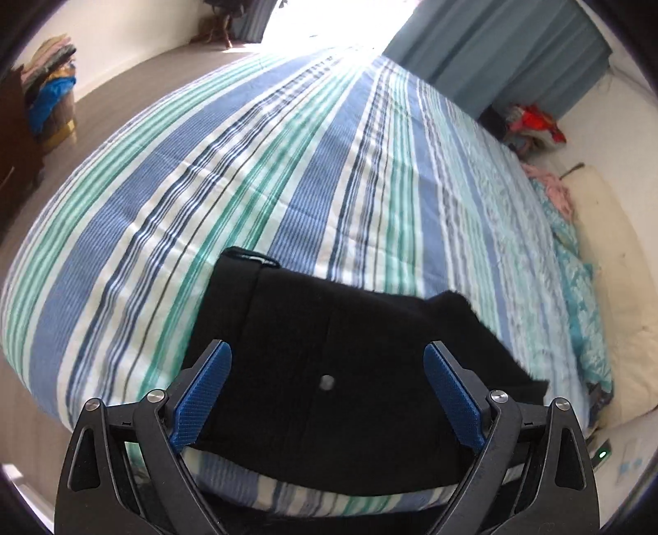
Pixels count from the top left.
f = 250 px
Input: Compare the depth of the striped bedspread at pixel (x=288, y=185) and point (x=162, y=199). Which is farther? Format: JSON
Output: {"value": "striped bedspread at pixel (x=288, y=185)"}
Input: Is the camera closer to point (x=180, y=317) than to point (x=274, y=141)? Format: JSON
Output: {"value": true}
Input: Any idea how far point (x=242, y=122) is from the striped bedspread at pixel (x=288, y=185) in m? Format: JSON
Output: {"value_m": 0.151}
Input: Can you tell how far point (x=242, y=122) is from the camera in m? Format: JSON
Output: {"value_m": 0.337}
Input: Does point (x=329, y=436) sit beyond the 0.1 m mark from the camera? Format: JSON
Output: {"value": true}
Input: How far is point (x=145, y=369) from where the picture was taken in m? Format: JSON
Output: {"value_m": 0.163}
